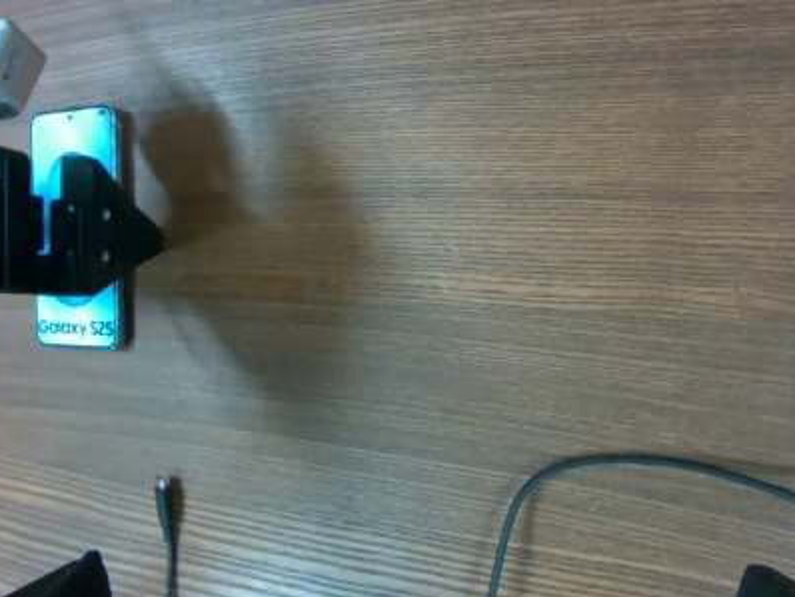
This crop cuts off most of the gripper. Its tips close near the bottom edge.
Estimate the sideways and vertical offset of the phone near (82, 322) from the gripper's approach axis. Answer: 21.0cm left, 7.4cm down
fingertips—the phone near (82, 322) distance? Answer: about 37.1cm
